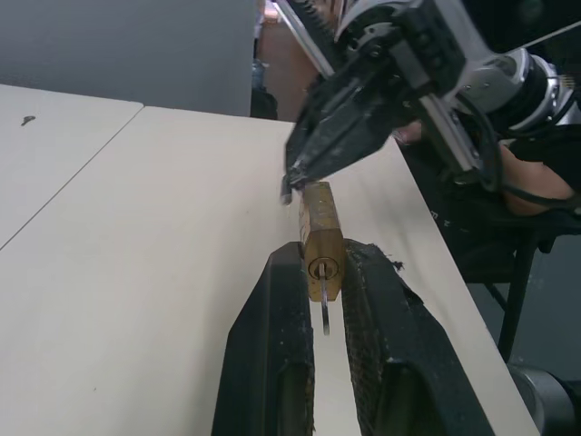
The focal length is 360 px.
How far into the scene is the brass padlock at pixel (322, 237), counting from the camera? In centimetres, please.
around 9.4 cm
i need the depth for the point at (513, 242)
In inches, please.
around 34.0 in
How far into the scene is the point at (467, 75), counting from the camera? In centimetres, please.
around 14.6 cm
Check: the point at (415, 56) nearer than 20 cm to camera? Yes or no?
yes
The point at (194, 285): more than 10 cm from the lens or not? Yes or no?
yes
